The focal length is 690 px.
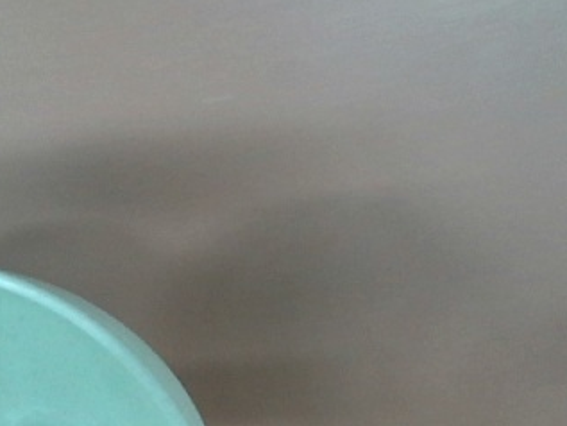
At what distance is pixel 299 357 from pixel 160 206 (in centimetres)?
8.4

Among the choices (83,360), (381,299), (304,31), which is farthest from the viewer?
(381,299)

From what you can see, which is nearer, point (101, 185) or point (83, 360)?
point (83, 360)

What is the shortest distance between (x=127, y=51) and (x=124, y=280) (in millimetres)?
88

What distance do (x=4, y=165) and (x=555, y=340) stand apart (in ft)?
0.75

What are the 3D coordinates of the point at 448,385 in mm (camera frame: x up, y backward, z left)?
(-72, -283, -68)

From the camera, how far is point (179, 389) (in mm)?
147

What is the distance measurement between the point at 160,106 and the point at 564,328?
0.18m

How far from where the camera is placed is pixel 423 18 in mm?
252

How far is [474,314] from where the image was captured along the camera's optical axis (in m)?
0.28

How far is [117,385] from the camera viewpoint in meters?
0.16

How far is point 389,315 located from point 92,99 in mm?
142

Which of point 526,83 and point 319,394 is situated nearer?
point 526,83

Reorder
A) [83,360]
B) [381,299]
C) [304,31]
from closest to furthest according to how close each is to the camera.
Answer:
[83,360]
[304,31]
[381,299]

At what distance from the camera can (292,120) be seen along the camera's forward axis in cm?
26.1

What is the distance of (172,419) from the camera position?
12.8cm

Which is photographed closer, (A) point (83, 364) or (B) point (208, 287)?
(A) point (83, 364)

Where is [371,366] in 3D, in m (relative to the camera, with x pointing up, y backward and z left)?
(-0.063, -0.283, -0.036)

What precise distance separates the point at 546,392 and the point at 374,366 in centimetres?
7.2

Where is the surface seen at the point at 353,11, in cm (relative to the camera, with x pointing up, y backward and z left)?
(7.0, -25.2, -2.4)

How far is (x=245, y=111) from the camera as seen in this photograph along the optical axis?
261 mm

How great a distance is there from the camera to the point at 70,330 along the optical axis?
6.25 inches

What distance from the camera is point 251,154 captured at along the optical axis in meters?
0.27
